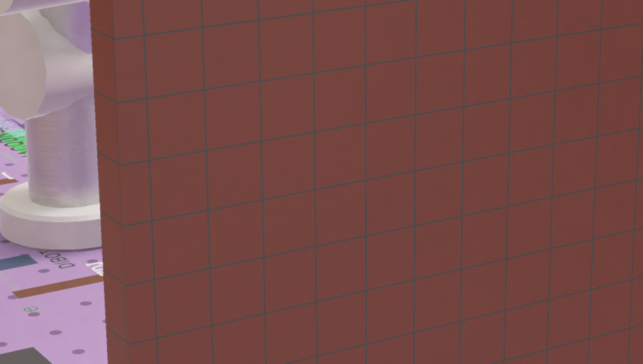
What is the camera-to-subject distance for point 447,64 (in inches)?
25.94

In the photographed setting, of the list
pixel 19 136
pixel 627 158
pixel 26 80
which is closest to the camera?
pixel 627 158

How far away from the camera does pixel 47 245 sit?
1.62 m

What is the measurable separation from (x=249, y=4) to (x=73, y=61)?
3.241 feet

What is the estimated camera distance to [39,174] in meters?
1.63

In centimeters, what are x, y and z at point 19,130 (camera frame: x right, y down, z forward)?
(-35.1, -6.0, 202.4)

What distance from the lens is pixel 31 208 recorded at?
1634 mm

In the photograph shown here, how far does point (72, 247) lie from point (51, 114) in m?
0.12

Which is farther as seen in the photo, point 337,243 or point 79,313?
point 79,313

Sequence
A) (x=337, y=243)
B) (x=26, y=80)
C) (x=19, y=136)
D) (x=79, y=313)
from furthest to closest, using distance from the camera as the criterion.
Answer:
(x=19, y=136), (x=26, y=80), (x=79, y=313), (x=337, y=243)

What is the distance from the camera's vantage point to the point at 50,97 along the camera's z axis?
61.94 inches

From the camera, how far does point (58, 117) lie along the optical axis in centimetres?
160.7

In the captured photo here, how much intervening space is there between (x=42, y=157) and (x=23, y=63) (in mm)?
96

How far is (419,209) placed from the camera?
0.67 m

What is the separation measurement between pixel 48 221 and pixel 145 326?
3.304 feet

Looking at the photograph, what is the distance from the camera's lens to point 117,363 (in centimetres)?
63.1

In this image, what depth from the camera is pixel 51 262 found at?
1.59 meters

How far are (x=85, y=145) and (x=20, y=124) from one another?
0.45 m

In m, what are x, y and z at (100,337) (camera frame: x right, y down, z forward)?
(-0.180, 0.127, 1.421)

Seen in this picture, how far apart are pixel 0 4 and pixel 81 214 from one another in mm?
272

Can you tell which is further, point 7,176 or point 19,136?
point 19,136

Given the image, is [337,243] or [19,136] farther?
[19,136]

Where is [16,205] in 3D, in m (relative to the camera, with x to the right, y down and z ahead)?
(-0.288, 0.022, 1.644)
